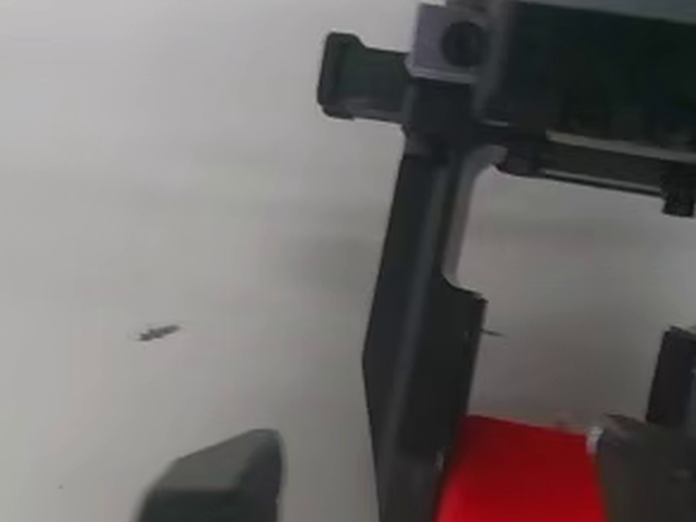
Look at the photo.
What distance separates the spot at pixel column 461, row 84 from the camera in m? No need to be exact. 0.13
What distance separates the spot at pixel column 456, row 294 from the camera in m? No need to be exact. 0.13
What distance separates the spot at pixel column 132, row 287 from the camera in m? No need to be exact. 0.19
